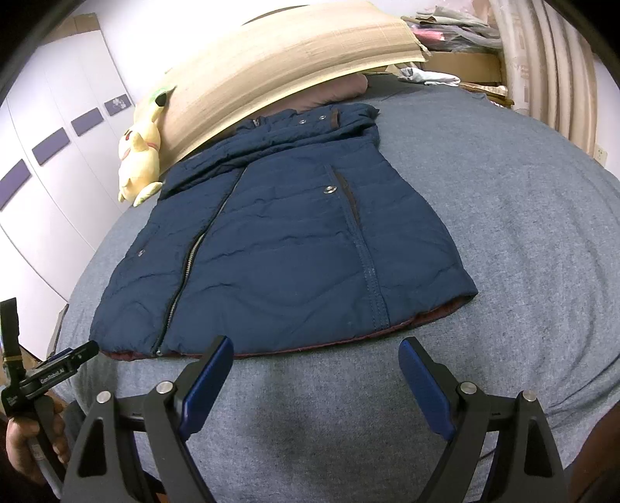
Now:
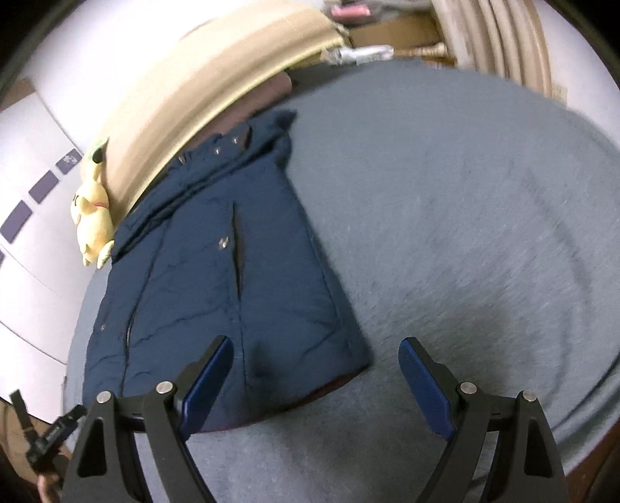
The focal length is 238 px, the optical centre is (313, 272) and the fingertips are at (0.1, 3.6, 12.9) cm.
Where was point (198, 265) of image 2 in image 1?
[302, 201]
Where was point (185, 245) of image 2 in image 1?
[277, 186]
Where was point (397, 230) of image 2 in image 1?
[484, 214]
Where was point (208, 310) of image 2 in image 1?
[326, 233]
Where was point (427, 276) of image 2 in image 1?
[507, 248]
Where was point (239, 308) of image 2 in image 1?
[362, 237]
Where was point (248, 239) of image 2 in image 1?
[357, 192]
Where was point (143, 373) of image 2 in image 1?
[218, 286]
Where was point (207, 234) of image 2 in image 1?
[305, 181]
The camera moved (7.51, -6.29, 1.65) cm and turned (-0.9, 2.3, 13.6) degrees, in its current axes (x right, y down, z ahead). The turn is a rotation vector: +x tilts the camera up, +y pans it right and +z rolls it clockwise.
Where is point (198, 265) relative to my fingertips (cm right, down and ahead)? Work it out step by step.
In image 1: (302, 201)
Lens distortion: too large to triangulate
Depth by eye ~ 21.3 cm
Right of the camera ~ -11.2 cm
Down from the camera ~ -0.7 cm
Offset = (right, down, depth) - fingertips = (-11.2, -0.7, 21.3) - (0.1, 3.6, 12.9) = (-11.3, -4.3, 8.4) cm
Between the fingers? no
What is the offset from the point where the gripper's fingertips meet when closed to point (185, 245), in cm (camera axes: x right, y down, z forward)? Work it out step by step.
In image 1: (277, 186)
Lens distortion: too large to triangulate
Depth by eye ~ 25.7 cm
Right of the camera ~ -15.6 cm
Down from the camera ~ -3.4 cm
Offset = (right, down, depth) - fingertips = (-15.6, -3.4, 25.7) - (0.1, 3.6, 12.9) = (-15.7, -7.0, 12.8) cm
Between the fingers? no
